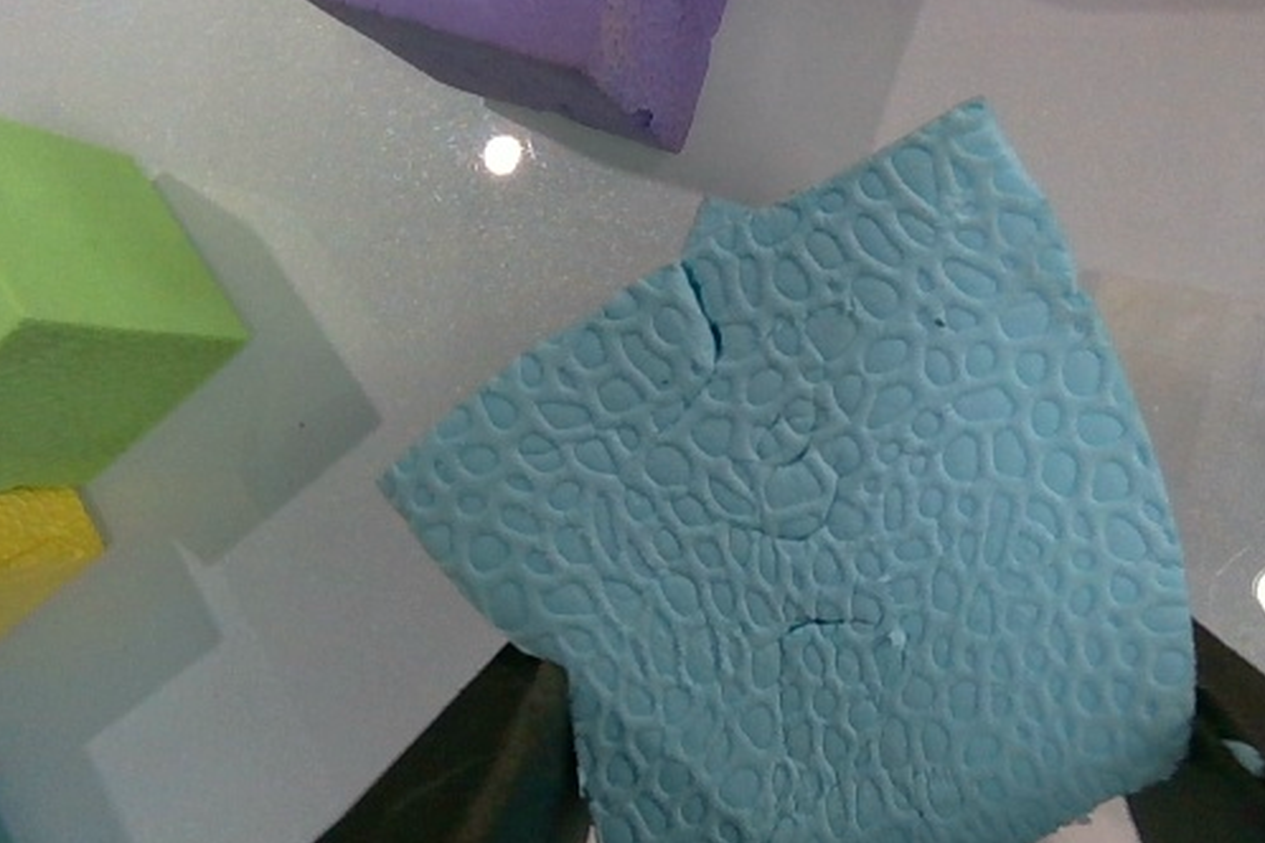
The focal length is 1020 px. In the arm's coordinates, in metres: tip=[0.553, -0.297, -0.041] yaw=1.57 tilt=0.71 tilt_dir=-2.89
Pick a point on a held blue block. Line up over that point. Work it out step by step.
Held blue block: pixel (831, 585)
Going straight down, the gripper lands at: (838, 607)
Gap right in the image ≈ 0.002 m
Gap up in the image ≈ 0.003 m
Image right, in the arm's axes = (cos(yaw), sin(yaw)) = (cos(1.57), sin(1.57)) = (0.001, 1.000)
Image up, in the arm's axes = (-sin(yaw), cos(yaw)) = (-1.000, 0.001)
Move = gap right × image right + gap up × image up = 0.002 × (0.001, 1.000) + 0.003 × (-1.000, 0.001) = (-0.003, 0.002) m
New position = tip + move = (0.553, -0.297) + (-0.003, 0.002) = (0.550, -0.295) m
Length of the move = √((-0.003)² + 0.002²) = 0.004 m
Lined up to begin with (within 0.02 m)? 0.004 < 0.02, so yes
